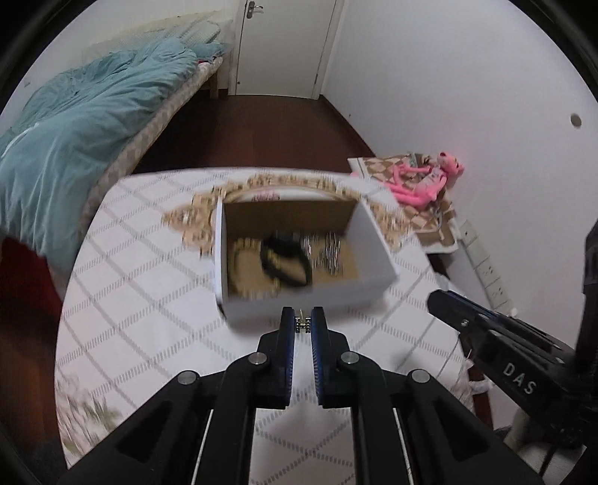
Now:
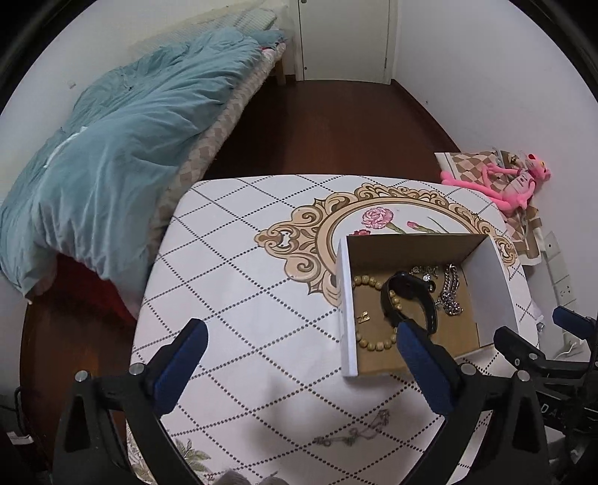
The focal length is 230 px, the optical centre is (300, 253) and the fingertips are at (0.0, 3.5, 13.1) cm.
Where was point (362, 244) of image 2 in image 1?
[240, 211]
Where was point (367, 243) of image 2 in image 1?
[245, 210]
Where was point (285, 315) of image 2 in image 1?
[179, 276]
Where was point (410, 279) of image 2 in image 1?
[286, 239]
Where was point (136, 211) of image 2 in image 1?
[72, 196]
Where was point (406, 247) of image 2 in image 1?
[281, 214]
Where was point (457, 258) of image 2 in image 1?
[337, 226]
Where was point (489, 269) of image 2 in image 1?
[365, 231]
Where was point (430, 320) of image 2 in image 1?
[307, 275]
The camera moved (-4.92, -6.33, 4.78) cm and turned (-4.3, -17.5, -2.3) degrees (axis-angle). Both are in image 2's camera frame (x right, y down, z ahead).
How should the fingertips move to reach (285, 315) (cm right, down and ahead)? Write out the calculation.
Match in image 1: (179, 276)
Lens distortion: noticeable, but triangulation still works here
With the camera's turn undone = (179, 276) rotated by (4.3, 17.5, 2.3) degrees = (258, 254)
Parallax in y = 254 - 315 = -61 px
Pixels from centre = 254 - 253 = 1 px
Depth = (focal length × move down - pixels from centre × move ahead) / parallax = (230 × (-6.33) - 1 × 4.78) / (-61) = (-1455.9 - 4.78) / (-61) = -1460.68 / (-61) = 23.9 cm
Right of the camera ≈ -1.6 cm
Down from the camera ≈ 6.6 cm
Offset = (right, down, depth) - fingertips = (-1.6, 6.6, 23.9) - (0.0, 3.5, 13.1) = (-1.6, 3.1, 10.8) cm
If I closed now, would that point be between the fingertips? no
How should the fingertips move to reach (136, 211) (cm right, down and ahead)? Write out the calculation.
Match in image 1: (72, 196)
Lens distortion: too large to triangulate
Estimated depth ≈ 25.1 cm
Right of the camera ≈ -22.3 cm
Down from the camera ≈ -5.8 cm
Offset = (right, down, depth) - fingertips = (-22.3, -5.8, 25.1) - (0.0, 3.5, 13.1) = (-22.3, -9.3, 12.0) cm
If I closed now, would that point be between the fingertips? no
